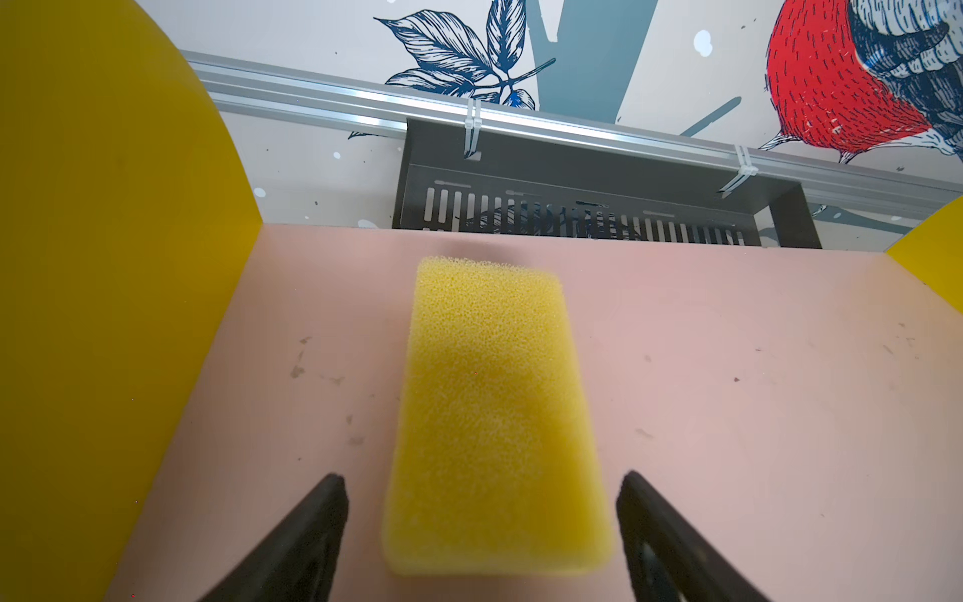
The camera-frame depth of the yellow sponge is 12.0cm.
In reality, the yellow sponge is 6.7cm wide.
